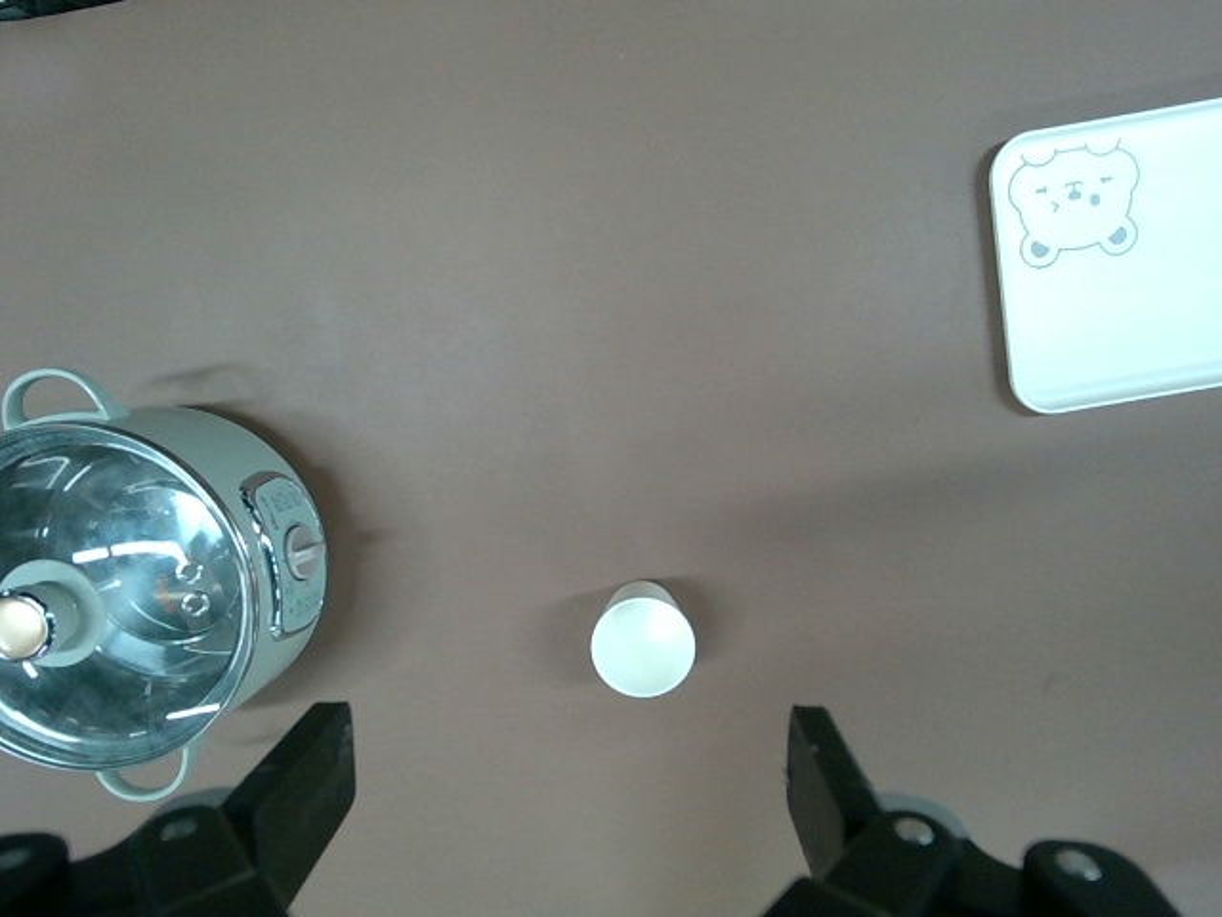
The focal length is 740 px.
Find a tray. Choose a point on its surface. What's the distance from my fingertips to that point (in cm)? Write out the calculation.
Where the fingertips would meet: at (570, 746), depth: about 16.4 cm
Tray: at (1104, 205), depth: about 58.1 cm
Forward = object depth - fingertip depth = 58.1 - 16.4 = 41.7 cm
Right of the fingertips: about 39.7 cm
Down from the fingertips: about -27.0 cm
Distance = sqrt(forward^2 + right^2 + down^2) = sqrt(41.7^2 + 39.7^2 + (-27.0)^2) = 63.6 cm
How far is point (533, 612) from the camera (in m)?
0.63
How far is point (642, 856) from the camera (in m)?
0.66
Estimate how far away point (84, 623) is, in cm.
47.5
